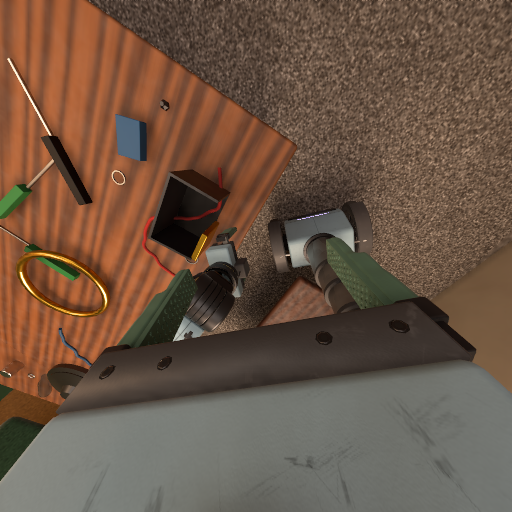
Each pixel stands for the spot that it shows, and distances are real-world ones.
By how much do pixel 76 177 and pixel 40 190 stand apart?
0.157 metres

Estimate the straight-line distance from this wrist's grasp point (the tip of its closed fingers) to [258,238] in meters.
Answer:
1.289

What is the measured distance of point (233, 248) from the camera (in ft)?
1.289

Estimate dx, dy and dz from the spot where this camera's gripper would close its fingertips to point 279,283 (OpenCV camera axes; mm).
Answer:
(197, 225, 1447)

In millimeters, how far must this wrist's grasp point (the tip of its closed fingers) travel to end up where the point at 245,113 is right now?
464

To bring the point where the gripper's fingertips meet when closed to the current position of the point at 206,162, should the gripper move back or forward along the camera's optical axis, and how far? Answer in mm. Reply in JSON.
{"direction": "forward", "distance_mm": 360}

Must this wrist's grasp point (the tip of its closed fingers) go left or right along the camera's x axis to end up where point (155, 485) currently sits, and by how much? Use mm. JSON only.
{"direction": "left", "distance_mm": 20}

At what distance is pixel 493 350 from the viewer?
3.629ft

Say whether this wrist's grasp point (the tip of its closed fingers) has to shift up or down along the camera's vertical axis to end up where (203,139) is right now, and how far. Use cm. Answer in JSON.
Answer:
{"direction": "up", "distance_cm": 30.8}

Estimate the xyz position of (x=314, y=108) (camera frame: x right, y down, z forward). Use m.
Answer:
(0.326, -0.822, 1.055)

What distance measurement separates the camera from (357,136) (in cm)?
109.5

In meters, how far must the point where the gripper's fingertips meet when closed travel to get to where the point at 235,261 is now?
0.244

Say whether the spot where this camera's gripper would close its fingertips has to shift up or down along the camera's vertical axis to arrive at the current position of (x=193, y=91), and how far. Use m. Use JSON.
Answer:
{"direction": "up", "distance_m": 0.395}

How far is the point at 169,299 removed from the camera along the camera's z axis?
0.120m

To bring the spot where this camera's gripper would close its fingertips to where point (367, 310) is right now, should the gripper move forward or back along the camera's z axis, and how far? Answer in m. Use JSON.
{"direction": "back", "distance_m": 0.092}

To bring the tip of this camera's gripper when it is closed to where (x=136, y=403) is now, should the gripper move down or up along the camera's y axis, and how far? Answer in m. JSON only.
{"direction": "down", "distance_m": 0.033}

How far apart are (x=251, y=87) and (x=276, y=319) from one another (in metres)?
1.310

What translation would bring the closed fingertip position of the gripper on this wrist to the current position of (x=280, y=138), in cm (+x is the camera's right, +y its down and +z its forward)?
(6.0, -30.0, 32.0)

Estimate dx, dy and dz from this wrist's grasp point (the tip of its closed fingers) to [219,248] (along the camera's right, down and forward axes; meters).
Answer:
(-0.071, -0.022, 0.212)

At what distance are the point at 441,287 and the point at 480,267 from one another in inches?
10.18
